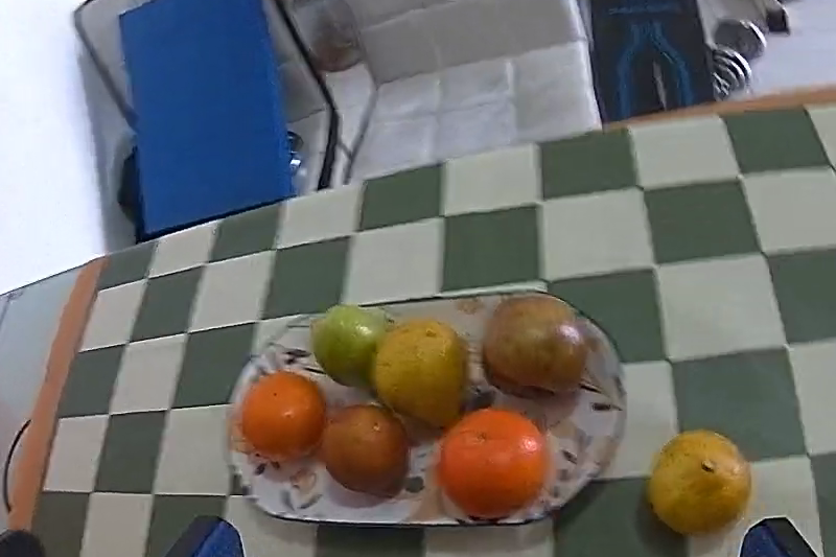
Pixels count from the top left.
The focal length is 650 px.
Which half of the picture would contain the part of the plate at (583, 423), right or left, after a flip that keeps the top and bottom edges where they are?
left
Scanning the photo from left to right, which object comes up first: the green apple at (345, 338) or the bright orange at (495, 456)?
the green apple
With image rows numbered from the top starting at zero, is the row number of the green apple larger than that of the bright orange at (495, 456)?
no
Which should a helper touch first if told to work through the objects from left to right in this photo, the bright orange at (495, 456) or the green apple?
the green apple
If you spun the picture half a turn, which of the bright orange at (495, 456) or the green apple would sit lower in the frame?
the green apple
